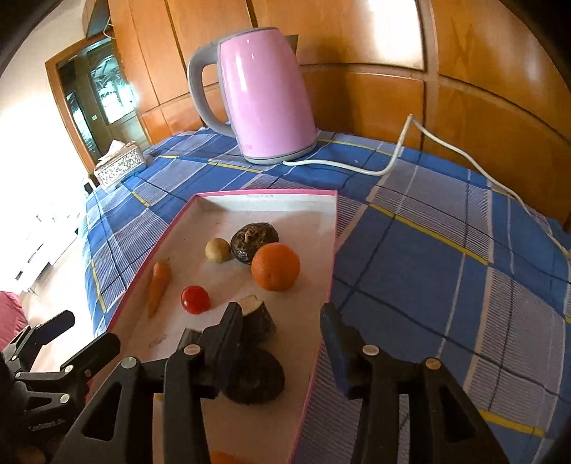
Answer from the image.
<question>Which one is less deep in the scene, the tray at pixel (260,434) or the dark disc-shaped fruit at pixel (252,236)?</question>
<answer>tray</answer>
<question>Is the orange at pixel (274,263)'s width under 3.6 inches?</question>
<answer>Yep</answer>
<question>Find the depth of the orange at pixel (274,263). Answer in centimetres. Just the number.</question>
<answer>16.5</answer>
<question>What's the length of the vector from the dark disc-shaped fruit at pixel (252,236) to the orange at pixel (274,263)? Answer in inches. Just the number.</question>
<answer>1.8</answer>
